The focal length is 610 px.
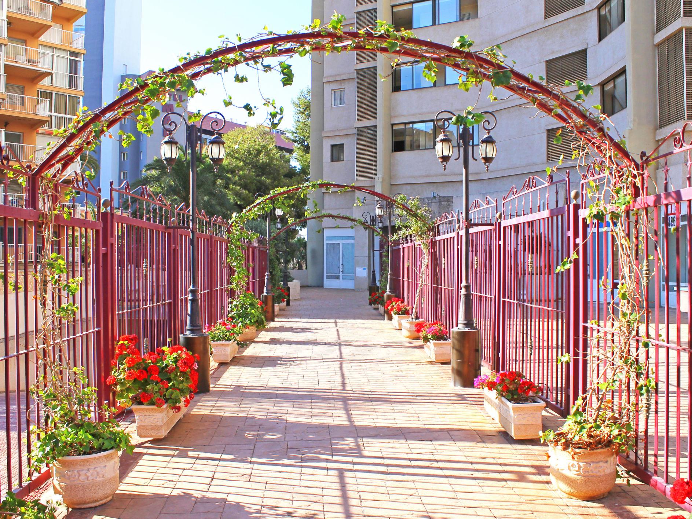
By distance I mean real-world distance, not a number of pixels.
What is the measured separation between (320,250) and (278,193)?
25.4 m

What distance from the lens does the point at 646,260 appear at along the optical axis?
456 cm

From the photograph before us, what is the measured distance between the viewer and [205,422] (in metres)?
6.97

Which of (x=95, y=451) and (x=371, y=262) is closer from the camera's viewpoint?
(x=95, y=451)

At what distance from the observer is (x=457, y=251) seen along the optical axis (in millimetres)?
10818

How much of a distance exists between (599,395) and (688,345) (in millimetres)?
986

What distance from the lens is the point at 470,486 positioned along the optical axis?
4.90 meters

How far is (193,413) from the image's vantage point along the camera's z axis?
738 centimetres

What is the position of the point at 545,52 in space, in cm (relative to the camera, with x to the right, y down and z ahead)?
(914, -950, 2772)

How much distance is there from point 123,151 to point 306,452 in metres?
48.7

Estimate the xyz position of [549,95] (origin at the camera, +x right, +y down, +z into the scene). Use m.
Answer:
(1.78, -1.43, 5.28)

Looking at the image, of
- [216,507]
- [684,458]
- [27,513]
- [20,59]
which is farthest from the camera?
[20,59]

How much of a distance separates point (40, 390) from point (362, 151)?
32359 millimetres

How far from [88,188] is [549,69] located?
26.2m

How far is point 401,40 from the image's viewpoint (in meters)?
5.44

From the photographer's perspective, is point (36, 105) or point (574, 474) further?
point (36, 105)

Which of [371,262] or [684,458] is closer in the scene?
[684,458]

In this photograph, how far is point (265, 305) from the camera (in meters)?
19.1

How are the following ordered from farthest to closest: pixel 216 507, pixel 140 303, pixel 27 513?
1. pixel 140 303
2. pixel 216 507
3. pixel 27 513

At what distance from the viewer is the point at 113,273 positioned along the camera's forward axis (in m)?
6.46

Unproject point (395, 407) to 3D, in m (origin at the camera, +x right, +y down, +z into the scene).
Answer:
(0.63, 1.87, 7.66)

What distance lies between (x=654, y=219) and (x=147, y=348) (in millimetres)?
6167

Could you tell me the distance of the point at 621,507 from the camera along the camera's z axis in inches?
174
